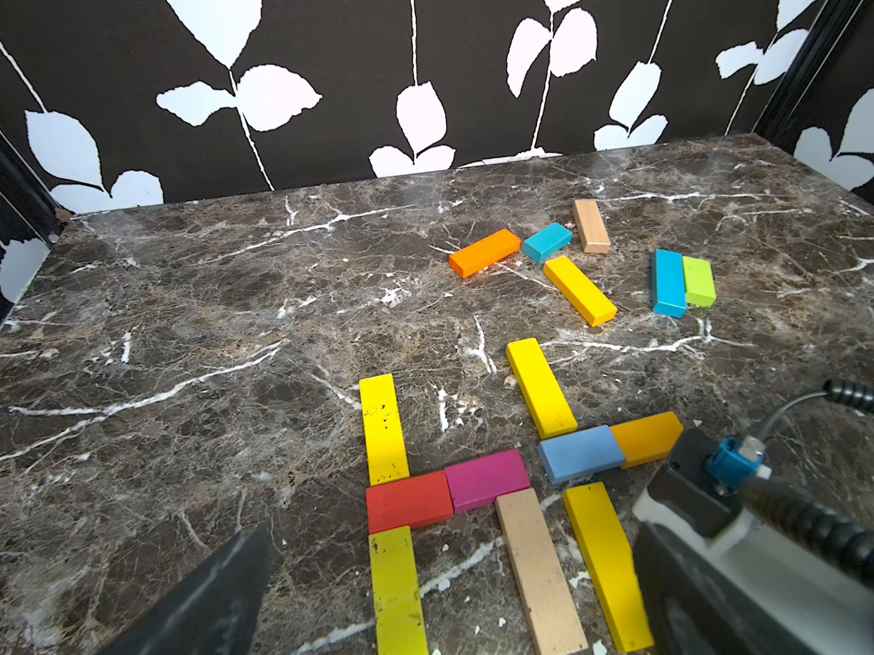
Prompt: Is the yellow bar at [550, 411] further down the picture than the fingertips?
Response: no

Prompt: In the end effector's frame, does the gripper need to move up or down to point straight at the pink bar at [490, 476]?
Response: down

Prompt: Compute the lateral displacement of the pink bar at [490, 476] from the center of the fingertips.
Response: right: 1.3 in

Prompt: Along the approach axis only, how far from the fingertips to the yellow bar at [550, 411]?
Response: 7.6 in

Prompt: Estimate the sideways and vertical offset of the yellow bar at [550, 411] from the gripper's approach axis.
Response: right: 3.5 in / down: 4.5 in

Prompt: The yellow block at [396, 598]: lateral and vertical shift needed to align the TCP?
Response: left: 1.2 in / down: 6.3 in

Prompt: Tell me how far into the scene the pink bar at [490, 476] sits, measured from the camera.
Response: 11.2 in

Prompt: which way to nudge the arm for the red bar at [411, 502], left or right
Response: left

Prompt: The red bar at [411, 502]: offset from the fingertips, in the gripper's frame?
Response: left: 0.9 in / down: 5.5 in / forward: 5.0 in

